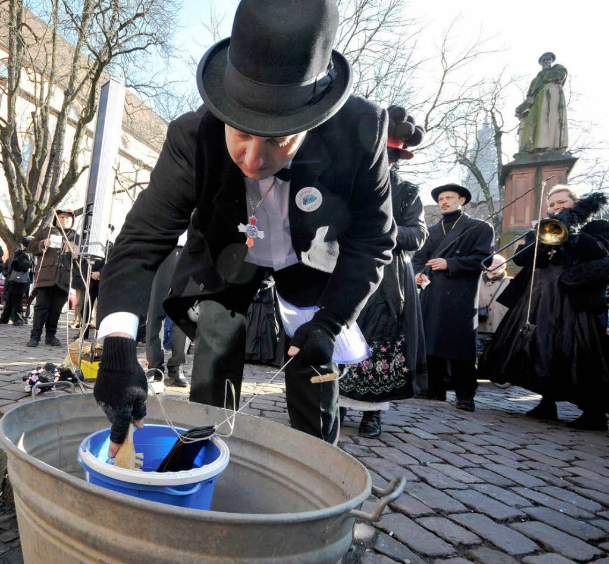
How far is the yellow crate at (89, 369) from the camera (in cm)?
394.1
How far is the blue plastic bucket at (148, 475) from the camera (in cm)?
112.9
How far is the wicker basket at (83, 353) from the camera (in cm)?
409.8
